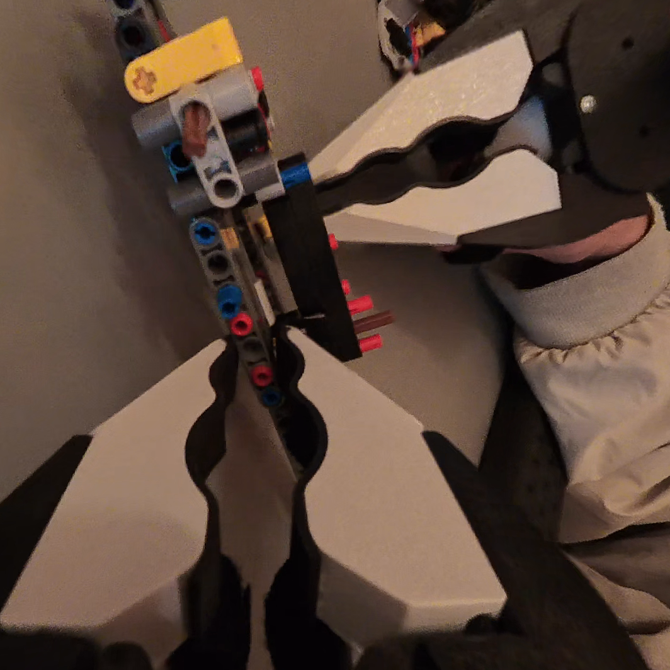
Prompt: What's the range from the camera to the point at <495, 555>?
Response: 7.4 centimeters

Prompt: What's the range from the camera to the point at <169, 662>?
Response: 13.4 centimeters

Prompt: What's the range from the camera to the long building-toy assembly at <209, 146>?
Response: 11.4 centimeters

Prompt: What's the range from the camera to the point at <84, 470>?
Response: 7.9 centimeters

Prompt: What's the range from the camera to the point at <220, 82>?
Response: 11.2 centimeters

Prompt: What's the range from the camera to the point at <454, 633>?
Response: 6.3 centimeters

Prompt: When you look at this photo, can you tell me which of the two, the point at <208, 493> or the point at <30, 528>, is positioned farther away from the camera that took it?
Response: The point at <208, 493>

